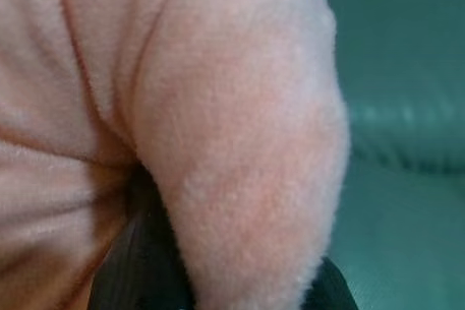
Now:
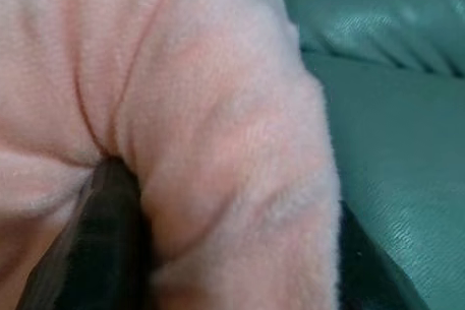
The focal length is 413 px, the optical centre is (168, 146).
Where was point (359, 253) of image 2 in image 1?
on the gripper
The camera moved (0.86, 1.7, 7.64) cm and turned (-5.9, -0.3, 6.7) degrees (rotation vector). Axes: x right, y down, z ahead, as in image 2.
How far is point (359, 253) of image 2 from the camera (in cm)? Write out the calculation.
Match in image 1: it moves with the camera, so can't triangulate
Depth ≈ 5.7 cm
